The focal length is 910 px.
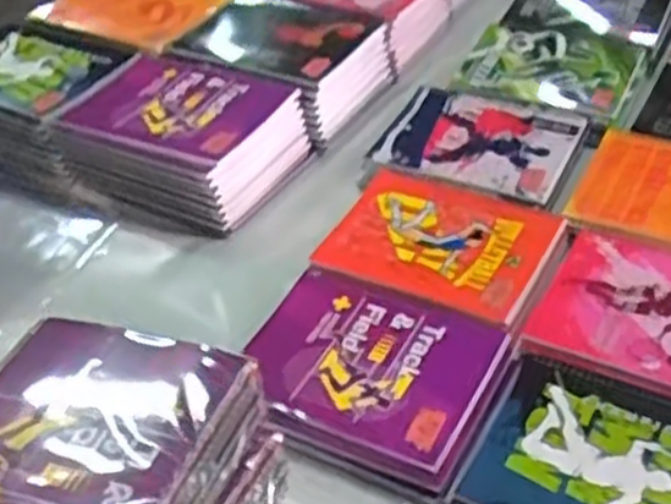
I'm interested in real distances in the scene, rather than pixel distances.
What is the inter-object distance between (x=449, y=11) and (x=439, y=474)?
64.2cm

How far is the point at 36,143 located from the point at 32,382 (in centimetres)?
40.7

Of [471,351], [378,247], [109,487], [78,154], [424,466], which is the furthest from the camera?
[78,154]

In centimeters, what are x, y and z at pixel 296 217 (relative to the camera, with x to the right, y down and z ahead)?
(-3.6, -3.3, 87.9)

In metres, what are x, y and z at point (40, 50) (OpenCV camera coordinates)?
(-0.296, -0.204, 0.973)

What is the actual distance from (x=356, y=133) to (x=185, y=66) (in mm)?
181

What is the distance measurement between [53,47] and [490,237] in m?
0.498

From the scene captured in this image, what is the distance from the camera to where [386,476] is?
640mm

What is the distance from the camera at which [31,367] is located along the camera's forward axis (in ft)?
1.826

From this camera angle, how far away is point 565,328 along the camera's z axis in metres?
0.709

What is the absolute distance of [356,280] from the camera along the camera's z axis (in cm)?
77.1

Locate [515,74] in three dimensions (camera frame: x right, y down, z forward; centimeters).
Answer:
(19.2, -19.0, 96.3)

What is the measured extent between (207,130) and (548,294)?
34.3cm

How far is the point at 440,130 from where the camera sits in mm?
911

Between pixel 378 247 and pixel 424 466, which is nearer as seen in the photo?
pixel 424 466

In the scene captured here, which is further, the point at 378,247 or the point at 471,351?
the point at 378,247

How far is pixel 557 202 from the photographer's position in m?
0.810

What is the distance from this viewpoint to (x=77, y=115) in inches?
35.26

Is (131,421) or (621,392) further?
(621,392)

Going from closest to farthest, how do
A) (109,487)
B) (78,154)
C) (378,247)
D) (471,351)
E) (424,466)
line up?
(109,487), (424,466), (471,351), (378,247), (78,154)

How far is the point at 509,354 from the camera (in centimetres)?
70.5

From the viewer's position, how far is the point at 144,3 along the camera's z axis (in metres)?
1.036

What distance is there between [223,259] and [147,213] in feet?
0.393
